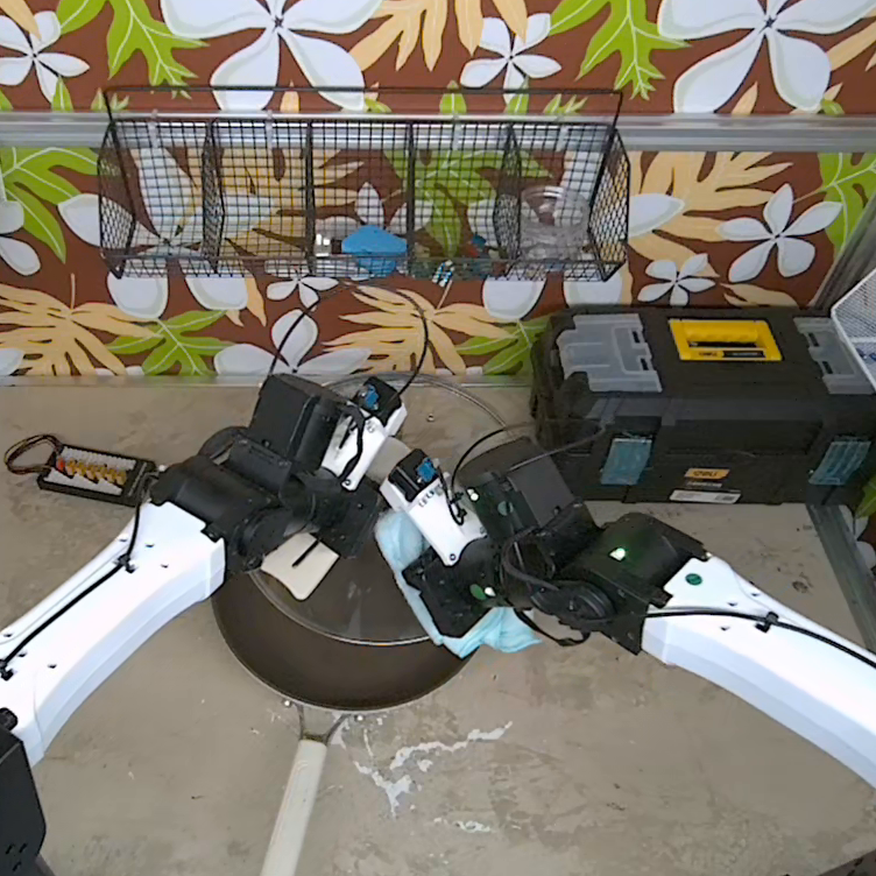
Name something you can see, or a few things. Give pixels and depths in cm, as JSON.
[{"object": "black parallel charging board", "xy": [76, 470], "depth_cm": 110.9}, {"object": "black tool case", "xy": [774, 404], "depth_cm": 97.3}, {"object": "black wire basket", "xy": [315, 182], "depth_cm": 98.8}]
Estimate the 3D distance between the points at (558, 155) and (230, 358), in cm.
53.2
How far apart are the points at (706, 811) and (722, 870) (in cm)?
5.6
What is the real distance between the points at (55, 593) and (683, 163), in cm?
87.3
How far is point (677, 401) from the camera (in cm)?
96.3
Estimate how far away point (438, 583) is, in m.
0.69
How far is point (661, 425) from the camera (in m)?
0.97
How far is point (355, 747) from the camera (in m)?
0.90
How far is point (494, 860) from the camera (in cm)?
83.1
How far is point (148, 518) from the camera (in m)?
0.56
